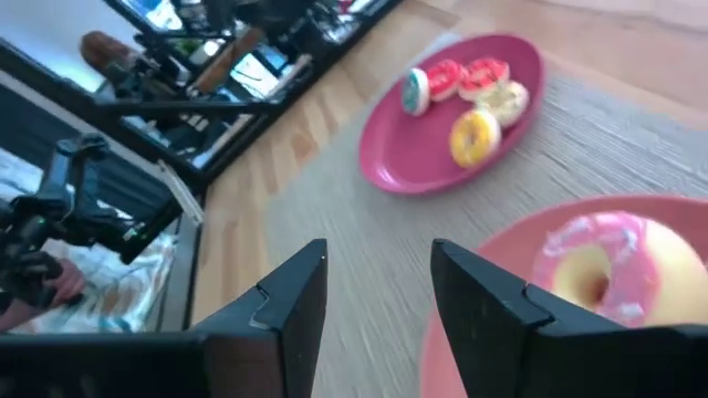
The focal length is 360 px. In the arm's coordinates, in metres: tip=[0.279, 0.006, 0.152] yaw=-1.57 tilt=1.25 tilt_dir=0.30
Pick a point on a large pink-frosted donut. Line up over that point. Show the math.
Large pink-frosted donut: at (603, 271)
Going straight down, the gripper lands at: (564, 384)
Offset right in the image ~ 0.045 m
Offset up in the image ~ 0.035 m
Image right, in the arm's axes = (cos(yaw), sin(yaw)) = (cos(-1.57), sin(-1.57)) = (0.001, -1.000)
Image up, in the arm's axes = (-sin(yaw), cos(yaw)) = (1.000, 0.001)
Move = offset right * image right + offset up * image up = 0.045 * (0.001, -1.000) + 0.035 * (1.000, 0.001) = (0.035, -0.045) m
Target = tip + move = (0.279, 0.006) + (0.035, -0.045) = (0.314, -0.039) m
Distance to move = sqrt(0.035**2 + (-0.045)**2) = 0.057 m
Lined up before moving (within 0.02 m)? 0.057 >= 0.02, so no
